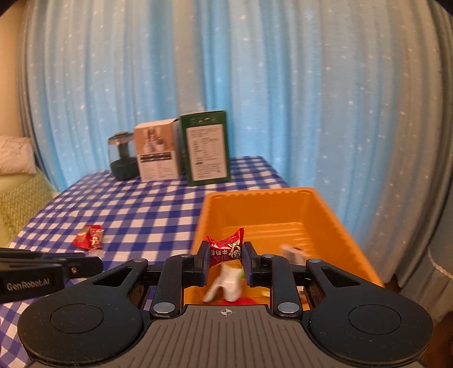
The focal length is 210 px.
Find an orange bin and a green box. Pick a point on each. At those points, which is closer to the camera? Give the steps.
Orange bin: pixel (293, 216), depth ≈ 39.9 cm
Green box: pixel (205, 141), depth ≈ 54.9 cm
Compare the depths: 39.9 < 54.9
Answer: orange bin
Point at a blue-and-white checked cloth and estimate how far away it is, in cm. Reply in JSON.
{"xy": [150, 220], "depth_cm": 44.7}
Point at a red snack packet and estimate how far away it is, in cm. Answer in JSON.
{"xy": [227, 249], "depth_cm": 13.5}
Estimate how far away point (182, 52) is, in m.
0.663
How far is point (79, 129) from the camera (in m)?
0.957
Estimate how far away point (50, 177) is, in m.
1.179
